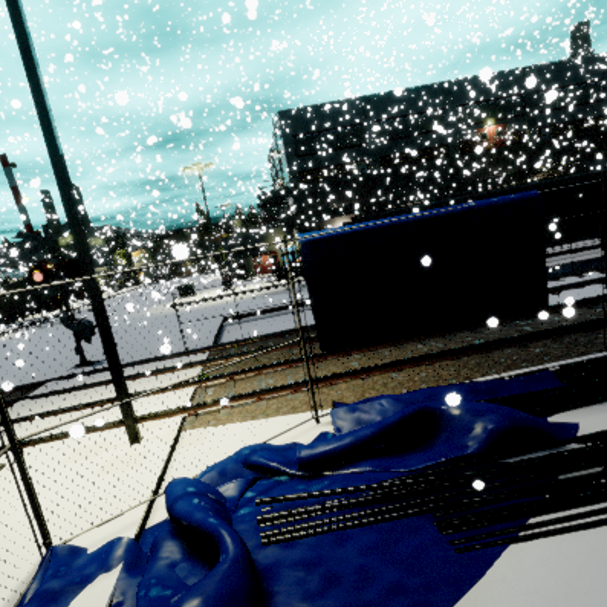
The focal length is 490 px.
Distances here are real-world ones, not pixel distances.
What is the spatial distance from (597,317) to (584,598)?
9.32m

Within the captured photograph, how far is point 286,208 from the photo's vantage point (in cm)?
5798

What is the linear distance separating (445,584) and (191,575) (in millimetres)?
2437

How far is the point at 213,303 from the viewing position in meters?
35.6

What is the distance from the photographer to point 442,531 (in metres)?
4.69

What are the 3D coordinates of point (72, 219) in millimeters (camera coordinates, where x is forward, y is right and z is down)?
(8017, -3743, -1312)

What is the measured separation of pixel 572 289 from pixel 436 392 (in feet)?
31.6

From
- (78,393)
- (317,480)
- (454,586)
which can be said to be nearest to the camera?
(454,586)

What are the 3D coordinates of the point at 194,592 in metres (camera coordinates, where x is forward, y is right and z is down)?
(3.69, -0.88, 2.34)

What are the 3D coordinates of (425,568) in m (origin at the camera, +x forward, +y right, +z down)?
(4.24, 1.11, 2.42)

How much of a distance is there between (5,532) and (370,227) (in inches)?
267

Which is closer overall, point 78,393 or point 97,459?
point 97,459

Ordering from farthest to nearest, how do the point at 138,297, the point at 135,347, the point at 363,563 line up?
the point at 138,297 → the point at 135,347 → the point at 363,563

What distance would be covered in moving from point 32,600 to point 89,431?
18.2ft

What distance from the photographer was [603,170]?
21.5 meters

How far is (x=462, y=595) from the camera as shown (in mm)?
3834

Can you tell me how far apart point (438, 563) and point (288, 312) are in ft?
69.2

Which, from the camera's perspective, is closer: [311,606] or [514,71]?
[311,606]

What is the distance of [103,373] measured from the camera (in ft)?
50.8

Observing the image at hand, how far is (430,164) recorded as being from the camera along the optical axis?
47.2m

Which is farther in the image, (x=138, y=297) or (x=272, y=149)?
(x=138, y=297)

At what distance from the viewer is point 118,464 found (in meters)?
7.67

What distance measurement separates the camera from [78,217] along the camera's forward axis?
26.5 ft
